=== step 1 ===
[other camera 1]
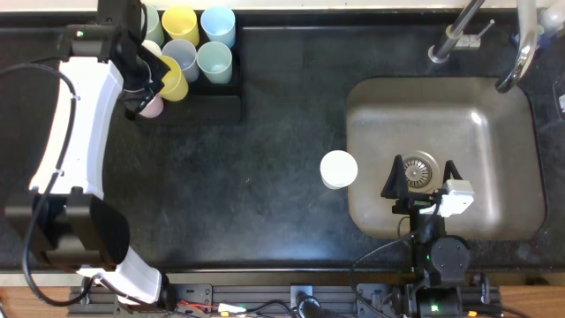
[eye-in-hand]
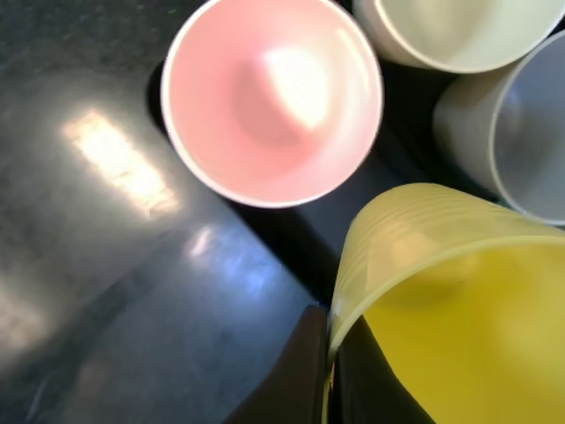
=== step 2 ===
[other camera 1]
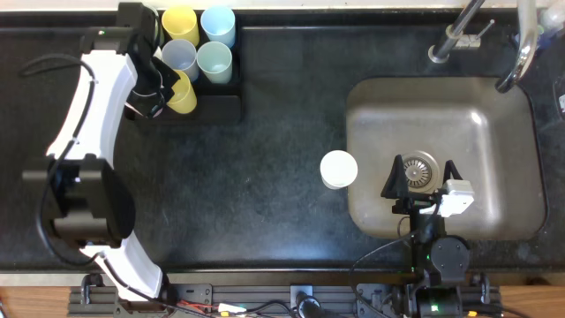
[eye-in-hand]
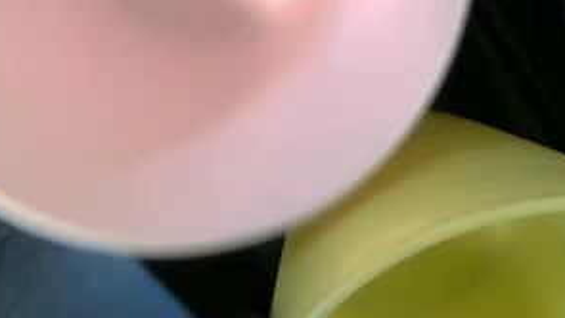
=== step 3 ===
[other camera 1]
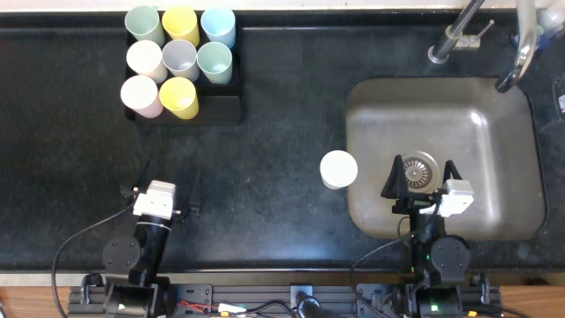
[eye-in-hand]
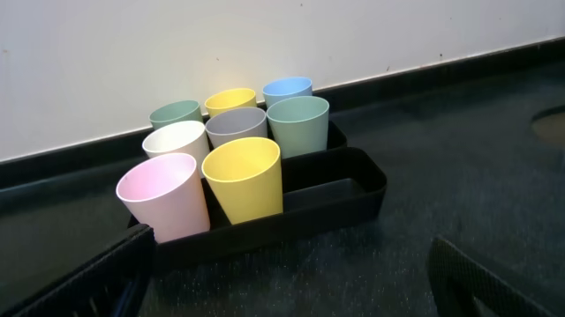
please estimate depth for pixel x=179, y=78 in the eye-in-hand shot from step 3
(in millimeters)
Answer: 451 millimeters
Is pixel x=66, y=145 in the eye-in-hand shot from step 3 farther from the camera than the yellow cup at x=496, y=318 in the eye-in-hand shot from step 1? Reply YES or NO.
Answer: YES
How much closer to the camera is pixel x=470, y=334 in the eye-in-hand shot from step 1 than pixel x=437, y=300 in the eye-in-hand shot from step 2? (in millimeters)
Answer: 27 millimeters
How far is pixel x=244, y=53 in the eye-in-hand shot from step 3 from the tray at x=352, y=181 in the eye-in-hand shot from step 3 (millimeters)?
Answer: 261 millimeters
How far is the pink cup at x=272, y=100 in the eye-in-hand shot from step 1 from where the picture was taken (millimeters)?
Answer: 215 millimeters
